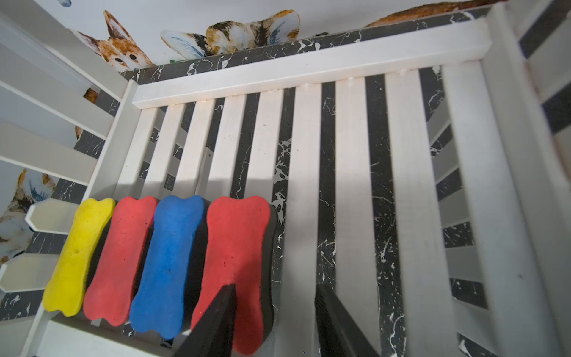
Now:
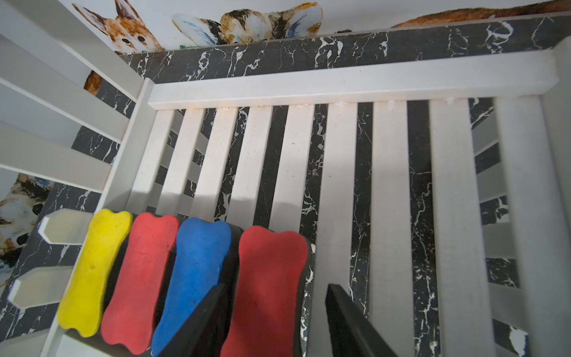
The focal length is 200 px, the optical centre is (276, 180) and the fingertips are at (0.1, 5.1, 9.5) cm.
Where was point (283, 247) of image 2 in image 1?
[248, 210]
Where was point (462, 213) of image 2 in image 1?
[416, 168]
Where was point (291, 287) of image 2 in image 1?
[256, 245]
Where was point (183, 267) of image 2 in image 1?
[160, 239]
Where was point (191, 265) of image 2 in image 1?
[167, 238]
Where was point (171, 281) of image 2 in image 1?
[148, 254]
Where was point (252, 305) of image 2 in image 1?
[221, 266]
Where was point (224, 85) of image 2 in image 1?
[200, 79]
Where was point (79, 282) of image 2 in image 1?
[64, 266]
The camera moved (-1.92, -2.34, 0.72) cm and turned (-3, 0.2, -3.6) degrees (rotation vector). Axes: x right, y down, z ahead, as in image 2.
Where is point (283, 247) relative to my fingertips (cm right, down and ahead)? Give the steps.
In image 1: (248, 210)
Lens distortion: small
Corrected for the turn = (248, 210) rotated by (3, -0.2, 3.6) degrees = (246, 198)
Shift in y = 198 - 247 = -49 px
Pixels from centre = 198 - 180 = 18 px
Depth = (focal length × move down - pixels from centre × move ahead) / shift = (200 × (-2.34) - 18 × 0.72) / (-49) = (-468 - 12.96) / (-49) = -480.96 / (-49) = 9.8 cm
Right of the camera ≈ 0.3 cm
Down from the camera ≈ 3.0 cm
Offset = (right, down, depth) - fingertips = (0.3, 3.0, 9.8) - (0.1, 5.1, 9.5) = (0.2, -2.1, 0.3) cm
Between the fingers? maybe
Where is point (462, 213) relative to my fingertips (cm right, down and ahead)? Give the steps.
In image 1: (416, 168)
Lens distortion: small
Corrected for the turn = (416, 168) rotated by (3, -0.2, 3.6) degrees = (416, 166)
Shift in y = 166 - 213 = -47 px
Pixels from centre = 166 - 180 = -14 px
Depth = (focal length × move down - pixels from centre × move ahead) / shift = (200 × (-2.34) - (-14) × 0.72) / (-47) = (-468 - (-10.08)) / (-47) = -457.92 / (-47) = 9.7 cm
Right of the camera = (x - centre x) × depth / focal length = (462 - 276) × 9.7 / 200 = 9.0 cm
Down from the camera = (y - centre y) × depth / focal length = (213 - 180) × 9.7 / 200 = 1.6 cm
Offset = (right, down, depth) - fingertips = (9.0, 1.6, 9.7) - (0.1, 5.1, 9.5) = (8.9, -3.5, 0.2) cm
Between the fingers? no
